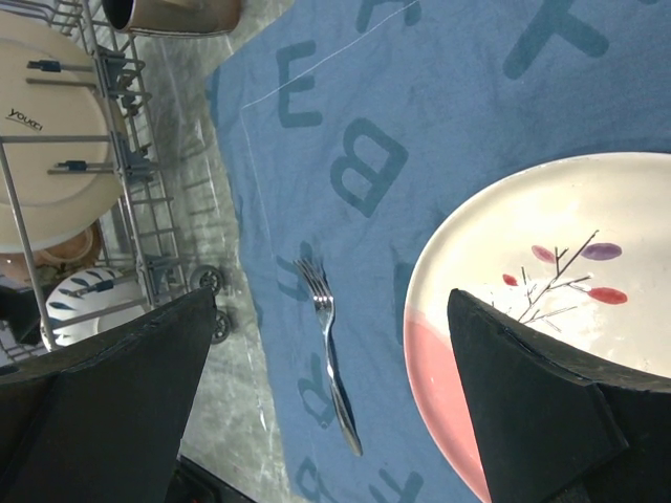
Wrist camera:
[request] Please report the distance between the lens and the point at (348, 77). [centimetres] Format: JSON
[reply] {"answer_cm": 26}
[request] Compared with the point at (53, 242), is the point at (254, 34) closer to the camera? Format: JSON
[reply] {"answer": true}
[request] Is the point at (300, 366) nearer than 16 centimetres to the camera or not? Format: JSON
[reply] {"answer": false}
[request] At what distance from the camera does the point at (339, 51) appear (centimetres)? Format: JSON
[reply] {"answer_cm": 26}
